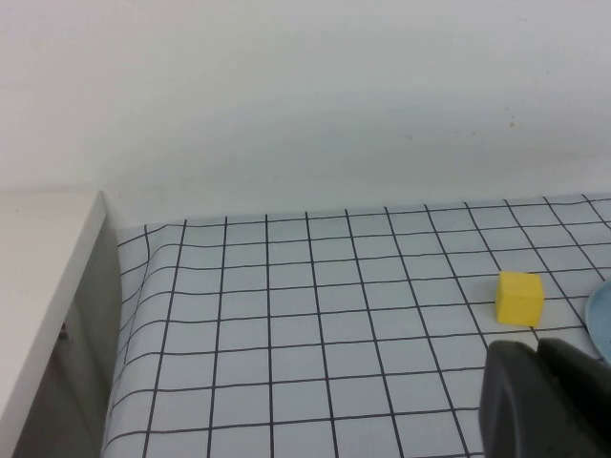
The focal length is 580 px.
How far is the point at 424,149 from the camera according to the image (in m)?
0.694

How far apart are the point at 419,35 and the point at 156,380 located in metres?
0.431

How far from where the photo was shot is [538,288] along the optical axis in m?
0.549

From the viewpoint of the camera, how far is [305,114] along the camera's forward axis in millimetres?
658

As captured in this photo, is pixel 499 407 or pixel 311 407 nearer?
pixel 499 407

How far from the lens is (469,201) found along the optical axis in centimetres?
74.4

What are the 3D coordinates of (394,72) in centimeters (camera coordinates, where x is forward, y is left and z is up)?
(63.3, -9.5, 17.8)

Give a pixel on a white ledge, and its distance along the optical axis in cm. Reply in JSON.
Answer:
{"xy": [38, 287], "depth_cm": 54.9}

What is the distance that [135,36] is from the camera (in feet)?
1.952

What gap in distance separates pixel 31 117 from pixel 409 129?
0.422m

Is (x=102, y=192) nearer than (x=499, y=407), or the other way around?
(x=499, y=407)

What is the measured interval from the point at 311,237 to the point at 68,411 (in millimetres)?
438

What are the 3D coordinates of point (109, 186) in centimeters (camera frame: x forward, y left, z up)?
(70.2, 23.8, 5.9)

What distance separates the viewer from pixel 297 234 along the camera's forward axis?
0.700 metres

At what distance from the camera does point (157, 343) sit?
0.556 meters

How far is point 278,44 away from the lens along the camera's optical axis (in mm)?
607

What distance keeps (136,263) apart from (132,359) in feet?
0.587
